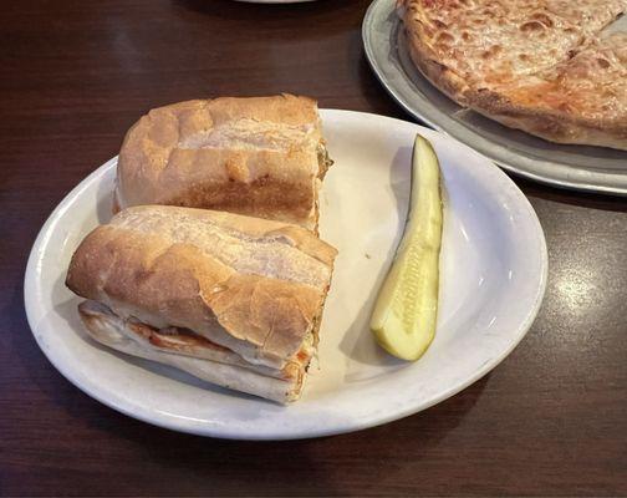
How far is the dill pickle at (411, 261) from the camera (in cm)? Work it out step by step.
Edge pixels: (437, 155), (389, 353)
Actual size ≈ 10.7 cm
Size in pixels = √((437 − 389)² + (353 − 155)²) = 204 px
Focal length ≈ 640 px
Distance from the camera = focal length × actual size ÷ size in pixels = 640 × 10.7 ÷ 204 = 33.6 cm
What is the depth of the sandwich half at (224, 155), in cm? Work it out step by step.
Edge pixels: (123, 138), (333, 163)
Actual size ≈ 11.6 cm
Size in pixels = √((333 − 123)² + (163 − 138)²) = 211 px
Distance from the camera = focal length × actual size ÷ size in pixels = 640 × 11.6 ÷ 211 = 35.2 cm
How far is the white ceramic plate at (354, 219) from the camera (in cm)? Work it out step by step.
Edge pixels: (32, 334), (538, 219)
Actual size ≈ 26.5 cm
Size in pixels = √((538 − 32)² + (334 − 219)²) = 519 px
Distance from the camera = focal length × actual size ÷ size in pixels = 640 × 26.5 ÷ 519 = 32.7 cm
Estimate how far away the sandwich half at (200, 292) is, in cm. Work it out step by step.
Edge pixels: (74, 253), (321, 323)
Actual size ≈ 11.6 cm
Size in pixels = √((321 − 74)² + (323 − 253)²) = 257 px
Distance from the camera = focal length × actual size ÷ size in pixels = 640 × 11.6 ÷ 257 = 28.9 cm
